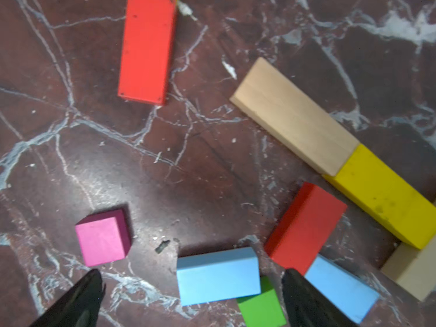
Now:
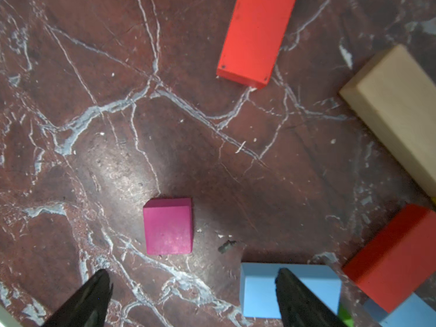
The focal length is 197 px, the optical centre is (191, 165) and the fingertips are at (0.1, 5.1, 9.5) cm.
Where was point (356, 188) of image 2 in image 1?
[261, 176]
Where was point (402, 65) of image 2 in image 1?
[266, 74]
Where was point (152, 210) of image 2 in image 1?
[85, 226]
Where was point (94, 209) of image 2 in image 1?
[36, 235]
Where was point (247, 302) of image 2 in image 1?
[182, 292]
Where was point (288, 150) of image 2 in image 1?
[198, 154]
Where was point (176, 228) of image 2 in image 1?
[107, 238]
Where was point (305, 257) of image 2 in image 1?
[231, 242]
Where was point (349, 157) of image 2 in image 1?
[249, 152]
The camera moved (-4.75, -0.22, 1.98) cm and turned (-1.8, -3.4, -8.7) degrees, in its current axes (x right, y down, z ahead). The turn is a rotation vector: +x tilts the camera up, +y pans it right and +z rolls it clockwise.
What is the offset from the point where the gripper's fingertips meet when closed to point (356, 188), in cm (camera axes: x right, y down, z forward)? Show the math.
In image 1: (261, 176)
Lens distortion: small
Corrected for the turn = (261, 176) rotated by (1.8, 3.4, 8.7) degrees = (272, 182)
Disparity in x = 272 − 356 = -84 px
Pixels from centre = 272 − 191 = 81 px
Depth = (focal length × move right − pixels from centre × move ahead) ÷ disparity = (197 × (-4.75) − 81 × 1.98) ÷ (-84) = (-935.75 − 160.38) ÷ (-84) = -1096.13 ÷ (-84) = 13.0 cm
Right of the camera = (x − centre x) × depth ÷ focal length = (356 − 191) × 13.0 ÷ 197 = 10.9 cm
Down from the camera = (y − centre y) × depth ÷ focal length = (188 − 165) × 13.0 ÷ 197 = 1.5 cm
Offset = (right, down, depth) − fingertips = (10.9, 1.5, 13.0) − (0.1, 5.1, 9.5) = (10.8, -3.6, 3.5) cm
Between the fingers? no
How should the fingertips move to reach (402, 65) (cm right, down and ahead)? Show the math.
In image 1: (266, 74)
Lens distortion: small
Corrected for the turn = (266, 74) rotated by (1.8, 3.4, 8.7) degrees = (295, 78)
Disparity in x = 295 − 402 = -107 px
Pixels from centre = 295 − 191 = 104 px
Depth = (focal length × move right − pixels from centre × move ahead) ÷ disparity = (197 × (-4.75) − 104 × 1.98) ÷ (-107) = (-935.75 − 205.92) ÷ (-107) = -1141.67 ÷ (-107) = 10.7 cm
Right of the camera ≈ 11.5 cm
Down from the camera ≈ -5.1 cm
Offset = (right, down, depth) − fingertips = (11.5, -5.1, 10.7) − (0.1, 5.1, 9.5) = (11.4, -10.2, 1.2) cm
Between the fingers? no
